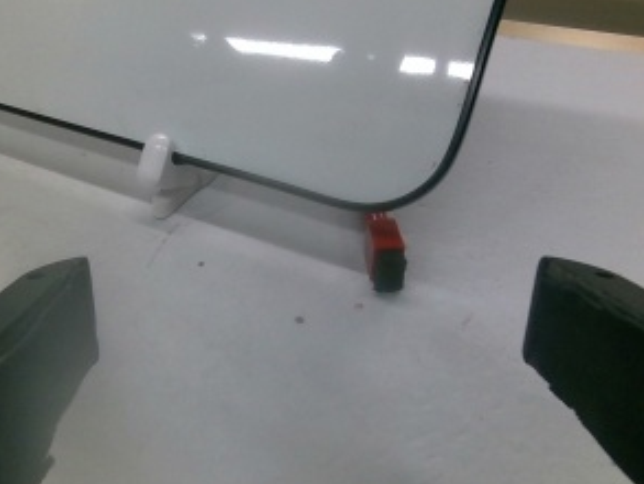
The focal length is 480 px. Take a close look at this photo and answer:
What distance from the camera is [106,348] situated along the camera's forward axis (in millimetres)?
153

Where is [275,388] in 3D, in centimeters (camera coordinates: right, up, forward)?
(-1.5, -4.6, 14.8)

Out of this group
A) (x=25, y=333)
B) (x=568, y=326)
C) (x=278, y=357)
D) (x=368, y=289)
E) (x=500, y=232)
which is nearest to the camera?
(x=25, y=333)

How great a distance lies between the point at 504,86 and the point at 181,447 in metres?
0.276

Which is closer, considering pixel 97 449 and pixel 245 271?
pixel 97 449

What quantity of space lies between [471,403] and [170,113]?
0.153m

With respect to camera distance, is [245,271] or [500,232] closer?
[245,271]

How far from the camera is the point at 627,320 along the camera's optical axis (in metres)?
0.077

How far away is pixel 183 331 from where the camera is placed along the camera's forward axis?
161 mm

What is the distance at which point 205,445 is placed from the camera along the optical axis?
0.134m

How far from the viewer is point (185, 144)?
0.618ft

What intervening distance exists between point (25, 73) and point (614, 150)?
0.958 ft

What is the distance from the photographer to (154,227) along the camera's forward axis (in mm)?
197

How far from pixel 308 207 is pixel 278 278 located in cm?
4.4

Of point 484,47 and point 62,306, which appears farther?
point 484,47

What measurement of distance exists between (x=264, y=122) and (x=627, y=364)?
0.138 metres

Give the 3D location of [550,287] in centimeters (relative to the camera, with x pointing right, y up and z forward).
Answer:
(4.1, -0.8, 9.2)

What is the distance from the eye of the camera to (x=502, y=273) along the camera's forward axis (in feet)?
0.624

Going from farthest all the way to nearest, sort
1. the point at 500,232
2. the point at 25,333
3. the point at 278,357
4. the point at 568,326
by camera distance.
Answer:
the point at 500,232 > the point at 278,357 > the point at 568,326 > the point at 25,333

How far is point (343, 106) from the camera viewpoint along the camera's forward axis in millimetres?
172

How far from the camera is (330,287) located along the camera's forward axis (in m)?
0.180

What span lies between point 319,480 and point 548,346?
7.2 cm

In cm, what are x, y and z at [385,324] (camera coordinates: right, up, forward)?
(2.1, -2.9, 16.9)
